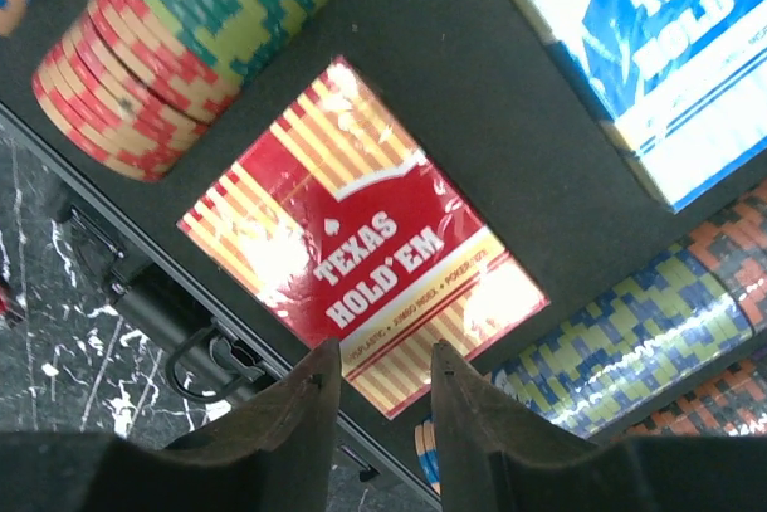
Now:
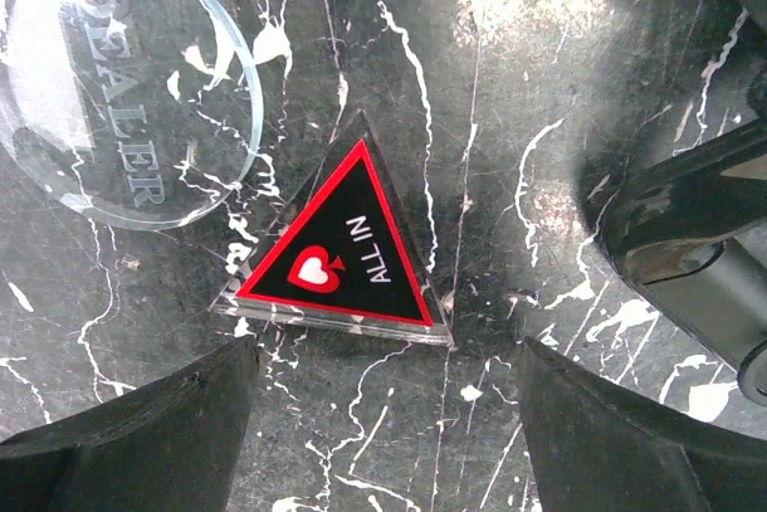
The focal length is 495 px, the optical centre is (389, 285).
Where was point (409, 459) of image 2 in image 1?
[14, 415]
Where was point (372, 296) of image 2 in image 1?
out of view
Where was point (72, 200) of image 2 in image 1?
out of view
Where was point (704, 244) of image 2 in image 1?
[107, 284]
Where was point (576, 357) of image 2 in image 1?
[117, 356]
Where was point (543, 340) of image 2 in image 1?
[91, 339]
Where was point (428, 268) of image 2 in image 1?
[4, 275]
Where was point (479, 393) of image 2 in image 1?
[56, 370]
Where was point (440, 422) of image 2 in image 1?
[32, 388]
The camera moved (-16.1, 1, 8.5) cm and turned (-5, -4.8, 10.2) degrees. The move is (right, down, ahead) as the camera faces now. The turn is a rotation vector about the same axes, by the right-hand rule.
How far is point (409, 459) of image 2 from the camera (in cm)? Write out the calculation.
Match in image 1: (14, 415)
Lens distortion: small
Without the rotation = (14, 415) rotated by (5, 4.8, -10.2) degrees = (105, 420)
Shift in x = 105 - 409 = -304 px
Pixels from centre = 105 - 389 = -284 px
Depth = (focal length * move right - pixels from centre * move ahead) / shift = (495 * (-16.1) - (-284) * 8.5) / (-304) = (-7969.5 - (-2414)) / (-304) = -5555.5 / (-304) = 18.3 cm
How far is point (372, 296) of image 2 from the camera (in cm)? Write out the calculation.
Match in image 1: out of view, so can't triangulate
Depth: about 14.2 cm
